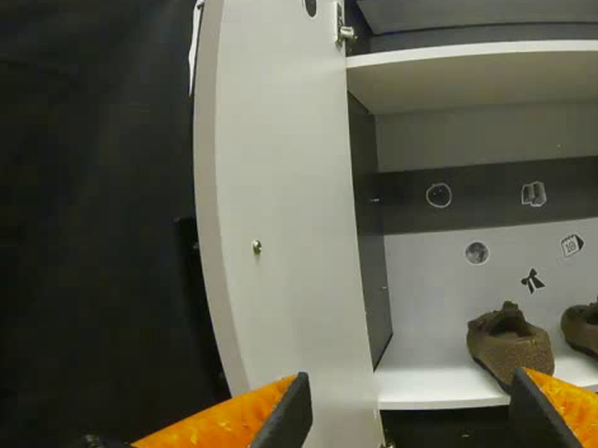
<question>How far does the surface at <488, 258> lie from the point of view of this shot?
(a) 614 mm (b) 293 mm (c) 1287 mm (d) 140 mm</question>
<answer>(a) 614 mm</answer>
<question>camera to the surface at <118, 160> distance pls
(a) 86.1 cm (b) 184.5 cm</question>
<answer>(a) 86.1 cm</answer>
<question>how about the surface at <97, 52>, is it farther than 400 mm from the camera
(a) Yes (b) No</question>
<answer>(a) Yes</answer>
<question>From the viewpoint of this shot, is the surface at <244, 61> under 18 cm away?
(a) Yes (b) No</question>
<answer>(b) No</answer>
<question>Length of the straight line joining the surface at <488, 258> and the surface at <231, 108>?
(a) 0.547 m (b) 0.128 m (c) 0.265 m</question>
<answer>(a) 0.547 m</answer>
